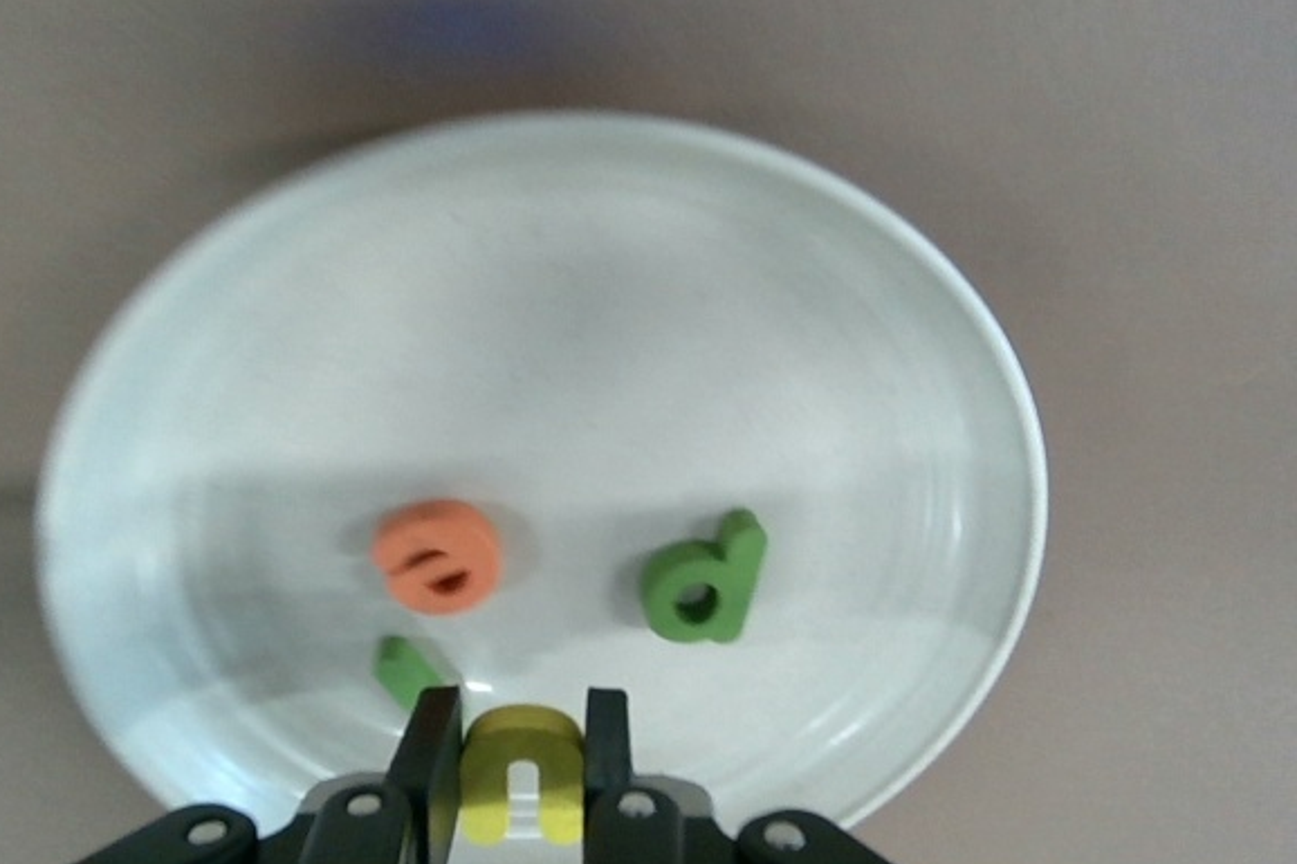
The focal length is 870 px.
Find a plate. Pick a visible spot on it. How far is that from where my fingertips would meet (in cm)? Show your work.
Where the fingertips would meet: at (527, 741), depth ~ 16.4 cm
Plate: at (606, 331), depth ~ 17.0 cm
Forward = object depth - fingertip depth = 17.0 - 16.4 = 0.6 cm
Right of the fingertips ~ 1.5 cm
Down from the fingertips ~ -7.8 cm
Total distance = sqrt(forward**2 + right**2 + down**2) = sqrt(0.6**2 + 1.5**2 + (-7.8)**2) = 8.0 cm
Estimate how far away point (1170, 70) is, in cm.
16.1
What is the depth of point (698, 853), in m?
0.114
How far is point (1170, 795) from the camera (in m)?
0.260
